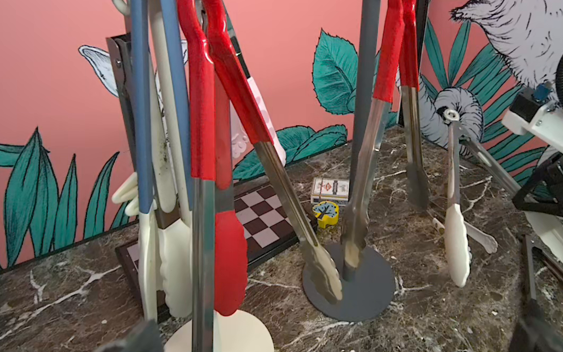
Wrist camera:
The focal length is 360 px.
Let me know whether the spot at pixel column 329, row 273 is farther from the camera than 0.2 meters.

Yes.

depth from camera for the spot at pixel column 538, row 176

About 0.394 meters.

How far is the spot at pixel column 407, row 87 from where the picture was taken?

About 0.371 meters.

Can you tell if the spot at pixel column 205, row 163 is closer to the camera than the spot at pixel column 340, row 43?

Yes.

depth of the spot at pixel column 470, row 235

About 0.609 meters.

